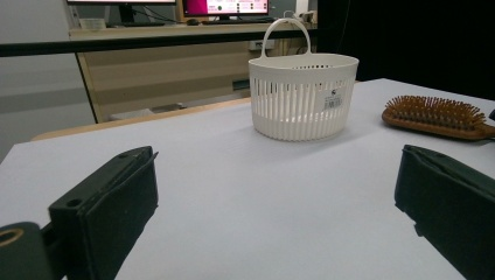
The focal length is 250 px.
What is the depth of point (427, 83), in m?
1.311
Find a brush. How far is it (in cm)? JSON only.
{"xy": [436, 113], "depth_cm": 35.9}
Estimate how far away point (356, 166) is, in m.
0.295
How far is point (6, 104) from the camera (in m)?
1.121
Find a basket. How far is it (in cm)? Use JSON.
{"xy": [302, 96], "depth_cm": 31.9}
